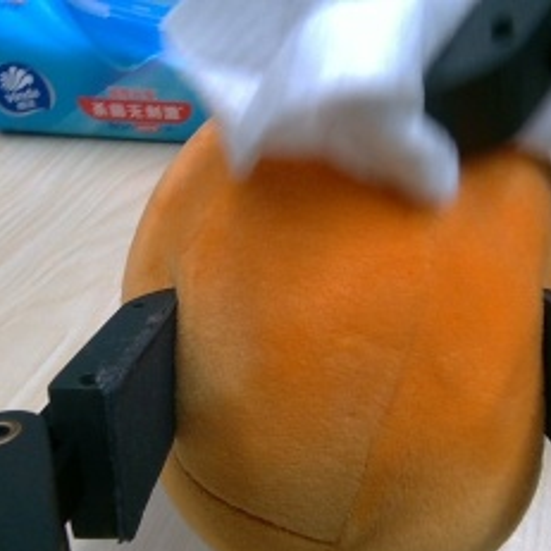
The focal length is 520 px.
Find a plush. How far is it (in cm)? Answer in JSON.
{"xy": [354, 459], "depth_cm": 7.3}
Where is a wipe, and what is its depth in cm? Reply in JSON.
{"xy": [304, 67], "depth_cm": 6.5}
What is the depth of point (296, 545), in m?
0.075
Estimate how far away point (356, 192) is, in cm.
7.4
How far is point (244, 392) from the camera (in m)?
0.077
